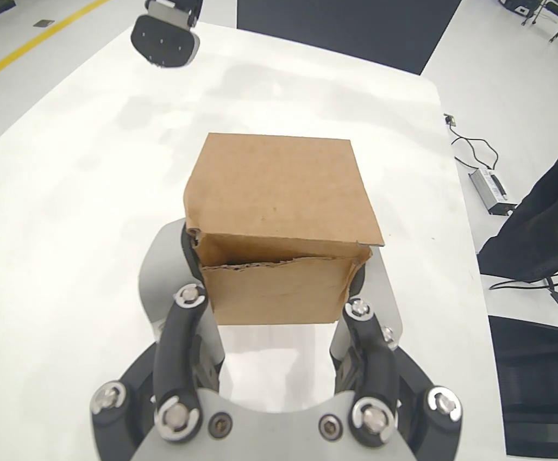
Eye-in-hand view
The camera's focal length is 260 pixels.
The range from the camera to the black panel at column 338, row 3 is 87 cm.
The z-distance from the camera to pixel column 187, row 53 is 24 cm.
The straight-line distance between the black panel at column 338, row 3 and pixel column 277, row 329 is 109 cm.
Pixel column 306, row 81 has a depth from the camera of 45 cm.
